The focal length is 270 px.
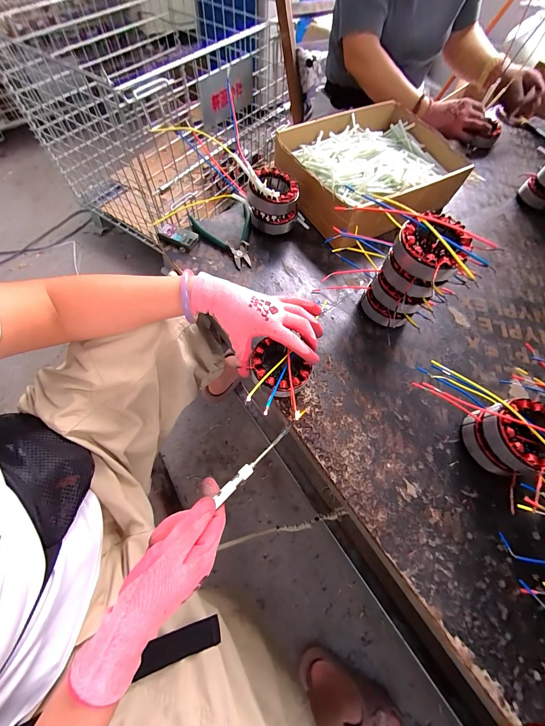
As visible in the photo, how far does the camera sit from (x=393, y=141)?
59.9 centimetres

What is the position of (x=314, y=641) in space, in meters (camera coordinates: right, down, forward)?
(0.105, 0.702, 0.681)

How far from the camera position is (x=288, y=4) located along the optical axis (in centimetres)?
76.5

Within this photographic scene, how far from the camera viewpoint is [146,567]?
22.8 centimetres

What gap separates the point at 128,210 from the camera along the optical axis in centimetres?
104.7

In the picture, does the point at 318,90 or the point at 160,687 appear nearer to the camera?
the point at 160,687

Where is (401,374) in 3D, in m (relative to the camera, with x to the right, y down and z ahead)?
(0.199, 0.018, 0.419)

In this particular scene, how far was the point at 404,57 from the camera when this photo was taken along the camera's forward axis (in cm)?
69.2

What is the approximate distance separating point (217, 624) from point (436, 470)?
38.3cm

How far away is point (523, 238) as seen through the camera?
0.580 meters

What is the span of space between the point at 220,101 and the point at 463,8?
65.9 centimetres

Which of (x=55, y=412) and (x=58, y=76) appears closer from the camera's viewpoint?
(x=55, y=412)

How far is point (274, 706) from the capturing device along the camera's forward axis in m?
0.414

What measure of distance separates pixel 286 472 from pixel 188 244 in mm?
700

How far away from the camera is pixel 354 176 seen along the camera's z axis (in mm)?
483

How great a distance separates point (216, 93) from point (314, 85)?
321 millimetres

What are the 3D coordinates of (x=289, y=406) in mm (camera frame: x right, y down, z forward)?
(24, 63, 386)

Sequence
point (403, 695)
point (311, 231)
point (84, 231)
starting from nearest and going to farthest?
point (311, 231) < point (403, 695) < point (84, 231)

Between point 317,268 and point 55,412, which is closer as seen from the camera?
point 55,412

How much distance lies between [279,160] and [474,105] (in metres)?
0.537

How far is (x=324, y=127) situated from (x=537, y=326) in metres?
0.546

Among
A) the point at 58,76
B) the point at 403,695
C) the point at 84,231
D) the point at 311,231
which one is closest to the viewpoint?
the point at 311,231

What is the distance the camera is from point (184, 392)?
471mm
